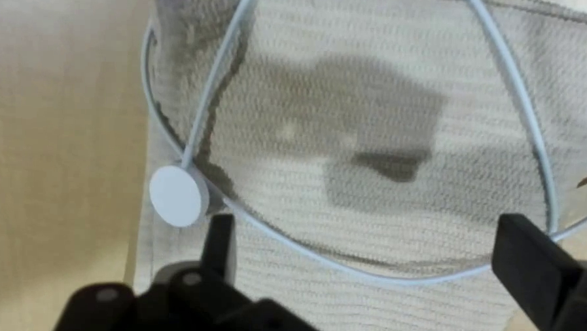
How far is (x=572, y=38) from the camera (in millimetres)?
181

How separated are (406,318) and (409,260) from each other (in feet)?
0.113

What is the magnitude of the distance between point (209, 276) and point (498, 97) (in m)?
0.141

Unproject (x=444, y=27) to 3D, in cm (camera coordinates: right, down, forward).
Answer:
(5.7, -5.2, 18.6)

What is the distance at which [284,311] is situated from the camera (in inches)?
3.73

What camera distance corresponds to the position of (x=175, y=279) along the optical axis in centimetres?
11.2

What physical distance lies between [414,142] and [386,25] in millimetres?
50

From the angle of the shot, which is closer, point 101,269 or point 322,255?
point 322,255

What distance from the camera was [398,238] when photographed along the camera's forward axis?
223 mm

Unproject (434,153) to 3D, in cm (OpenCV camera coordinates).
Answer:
(6.0, -0.5, 20.7)

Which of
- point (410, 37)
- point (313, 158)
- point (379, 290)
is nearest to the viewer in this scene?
point (410, 37)

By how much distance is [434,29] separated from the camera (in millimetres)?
186

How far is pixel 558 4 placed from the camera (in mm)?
192

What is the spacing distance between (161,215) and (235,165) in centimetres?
4.2

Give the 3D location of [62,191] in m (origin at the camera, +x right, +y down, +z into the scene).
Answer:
(-0.116, 0.013, 0.237)

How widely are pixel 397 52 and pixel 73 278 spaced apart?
0.203 m

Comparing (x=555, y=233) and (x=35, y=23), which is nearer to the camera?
(x=35, y=23)

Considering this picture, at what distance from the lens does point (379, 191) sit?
21.4 centimetres

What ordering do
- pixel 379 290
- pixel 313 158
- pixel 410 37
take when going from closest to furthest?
1. pixel 410 37
2. pixel 313 158
3. pixel 379 290

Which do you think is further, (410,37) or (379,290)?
(379,290)

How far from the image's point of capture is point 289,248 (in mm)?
226

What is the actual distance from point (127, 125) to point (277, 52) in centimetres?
7.9

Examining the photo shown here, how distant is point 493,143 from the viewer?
0.665 feet
